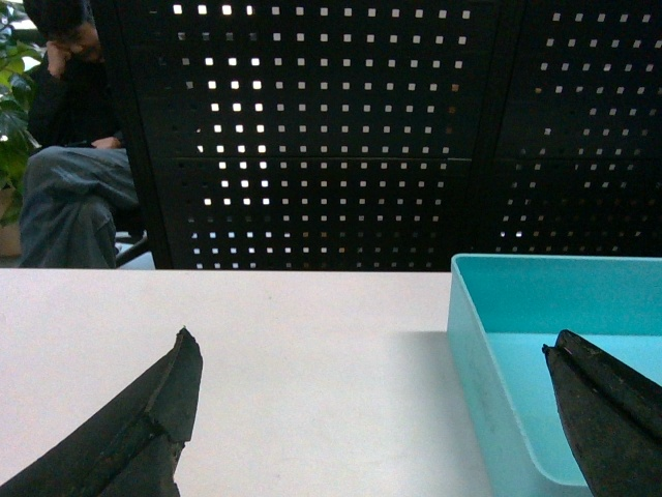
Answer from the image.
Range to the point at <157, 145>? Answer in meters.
About 0.719 meters.
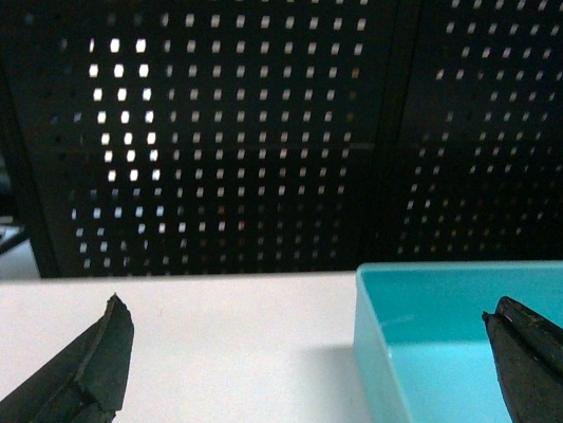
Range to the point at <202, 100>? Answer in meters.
About 0.683 meters.
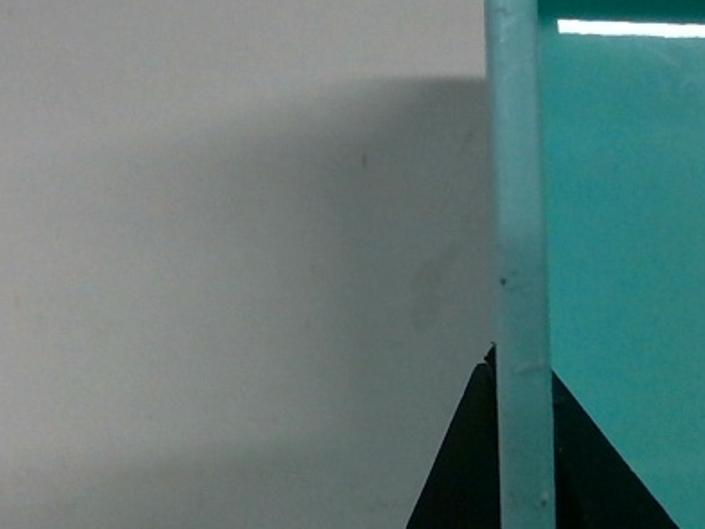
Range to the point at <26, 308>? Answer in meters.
About 0.202 meters.
